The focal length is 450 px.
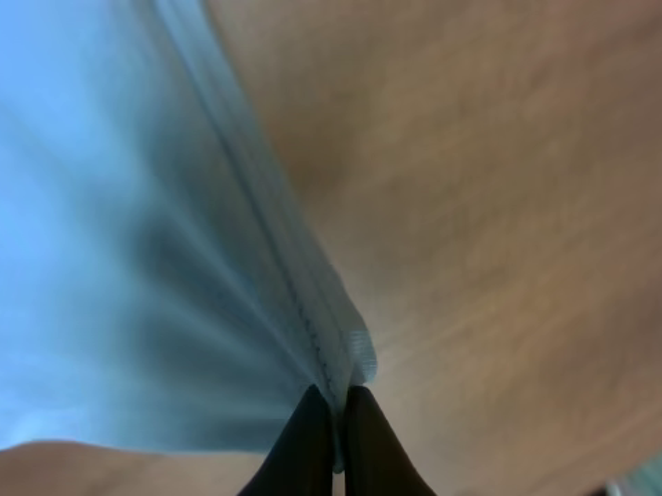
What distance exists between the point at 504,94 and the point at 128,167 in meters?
0.219

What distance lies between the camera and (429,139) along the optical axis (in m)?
0.268

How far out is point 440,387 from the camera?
1.082 feet

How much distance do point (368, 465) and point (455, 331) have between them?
270mm

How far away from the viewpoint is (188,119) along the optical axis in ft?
0.767

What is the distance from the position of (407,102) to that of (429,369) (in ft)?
0.610

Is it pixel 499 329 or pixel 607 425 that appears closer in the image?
pixel 499 329

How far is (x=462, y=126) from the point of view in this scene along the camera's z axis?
10.62 inches

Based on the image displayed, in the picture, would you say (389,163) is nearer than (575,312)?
Yes

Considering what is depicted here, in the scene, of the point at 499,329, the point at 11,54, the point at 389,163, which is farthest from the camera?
the point at 499,329

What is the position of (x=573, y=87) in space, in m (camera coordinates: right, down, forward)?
(0.152, -0.101, 0.276)

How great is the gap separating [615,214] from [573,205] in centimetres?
3.8

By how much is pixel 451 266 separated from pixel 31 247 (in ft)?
0.816

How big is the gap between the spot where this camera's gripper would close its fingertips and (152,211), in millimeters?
185

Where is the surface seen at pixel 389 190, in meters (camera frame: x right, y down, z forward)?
(0.036, -0.035, 0.273)

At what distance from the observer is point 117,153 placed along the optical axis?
0.752 ft

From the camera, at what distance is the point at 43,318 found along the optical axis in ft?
0.830

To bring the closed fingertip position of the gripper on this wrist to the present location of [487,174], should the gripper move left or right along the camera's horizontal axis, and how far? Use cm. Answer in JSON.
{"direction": "right", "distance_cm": 9.9}

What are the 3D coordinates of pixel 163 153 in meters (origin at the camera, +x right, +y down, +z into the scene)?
(-0.088, -0.050, 0.235)

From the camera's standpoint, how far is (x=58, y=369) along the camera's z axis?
10.39 inches

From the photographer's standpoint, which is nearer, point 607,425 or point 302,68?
point 302,68

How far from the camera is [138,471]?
0.979 feet

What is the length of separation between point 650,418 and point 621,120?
10.64 inches

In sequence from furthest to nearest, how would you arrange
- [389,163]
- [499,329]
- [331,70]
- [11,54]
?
[499,329]
[389,163]
[331,70]
[11,54]

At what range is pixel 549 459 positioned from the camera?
14.91 inches

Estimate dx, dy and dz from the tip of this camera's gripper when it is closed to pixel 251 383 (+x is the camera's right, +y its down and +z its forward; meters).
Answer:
(-0.053, 0.054, 0.197)

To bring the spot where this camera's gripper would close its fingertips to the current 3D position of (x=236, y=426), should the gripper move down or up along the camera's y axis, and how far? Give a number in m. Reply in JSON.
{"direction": "down", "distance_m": 0.085}
